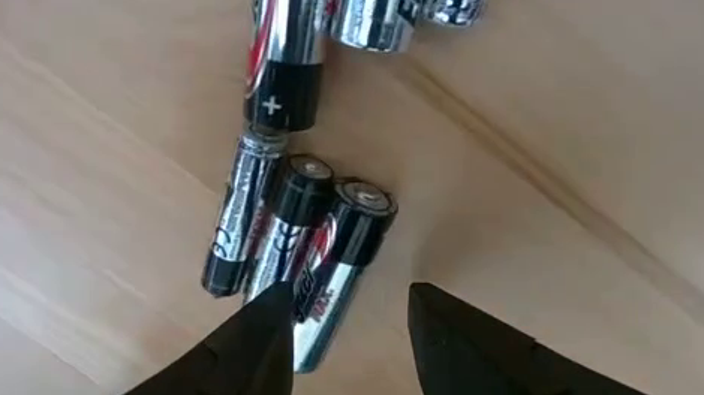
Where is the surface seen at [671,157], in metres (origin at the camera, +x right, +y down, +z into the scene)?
(0.058, -0.007, 0.092)

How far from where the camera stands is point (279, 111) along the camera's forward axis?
0.09m

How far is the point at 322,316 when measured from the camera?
106 mm

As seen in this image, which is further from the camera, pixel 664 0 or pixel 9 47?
pixel 9 47

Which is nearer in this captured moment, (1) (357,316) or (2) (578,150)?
(2) (578,150)

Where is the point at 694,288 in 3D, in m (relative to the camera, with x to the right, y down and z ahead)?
(0.068, 0.018, 0.101)

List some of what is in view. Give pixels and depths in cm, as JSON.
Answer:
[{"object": "battery", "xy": [334, 264], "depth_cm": 10.0}]

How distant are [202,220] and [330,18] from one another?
0.06 metres

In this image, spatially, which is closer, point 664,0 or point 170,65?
point 664,0

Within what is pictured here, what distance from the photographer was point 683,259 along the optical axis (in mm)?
99

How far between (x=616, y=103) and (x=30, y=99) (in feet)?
0.42

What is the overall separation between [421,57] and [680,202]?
0.183 feet

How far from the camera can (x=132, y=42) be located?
4.03 inches

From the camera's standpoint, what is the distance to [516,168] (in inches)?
3.85

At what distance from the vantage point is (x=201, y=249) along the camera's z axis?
0.12 meters

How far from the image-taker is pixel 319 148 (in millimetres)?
104

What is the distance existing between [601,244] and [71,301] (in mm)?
143

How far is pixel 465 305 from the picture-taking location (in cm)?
9.0
